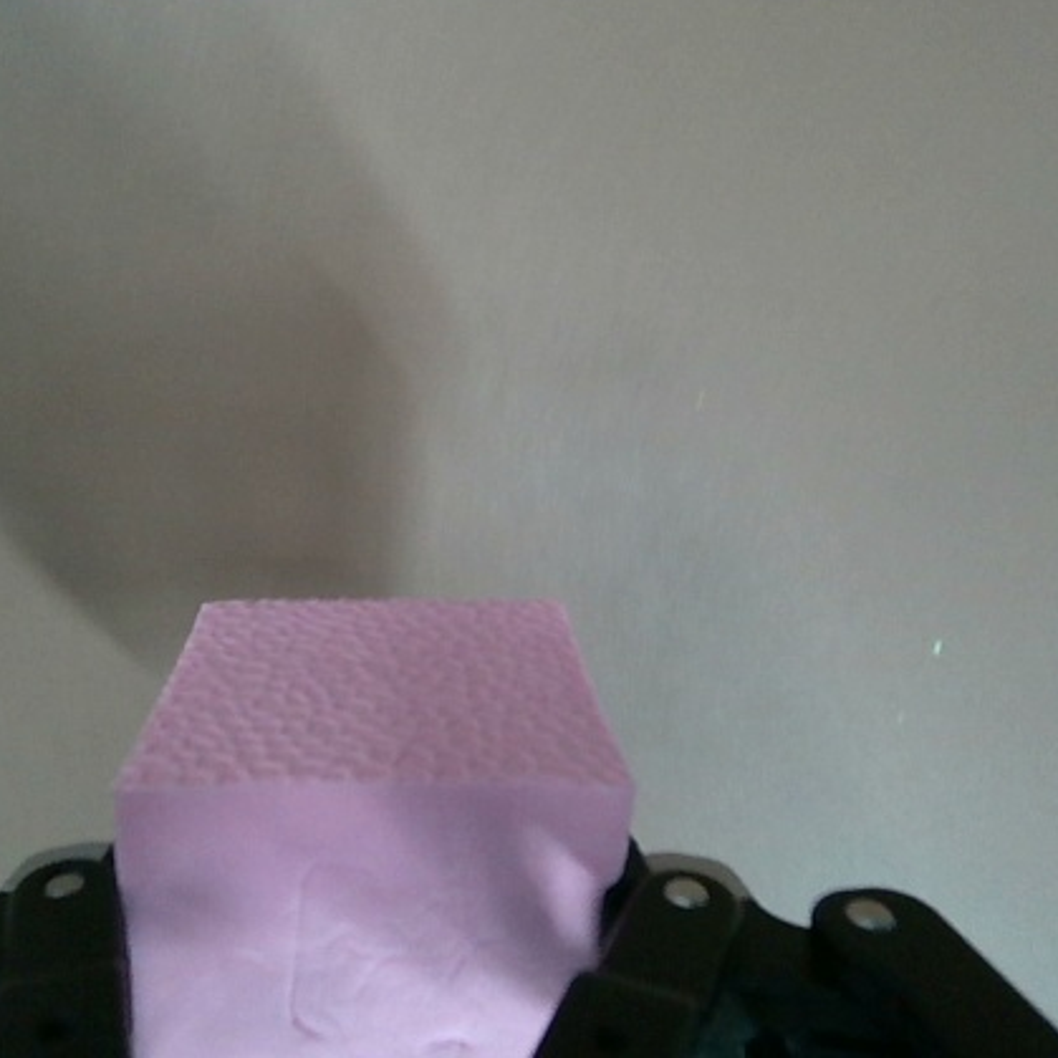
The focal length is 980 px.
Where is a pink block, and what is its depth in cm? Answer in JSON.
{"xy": [377, 791], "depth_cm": 10.5}
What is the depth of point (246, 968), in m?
0.11
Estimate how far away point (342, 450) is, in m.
0.21
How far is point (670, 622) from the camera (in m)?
0.24
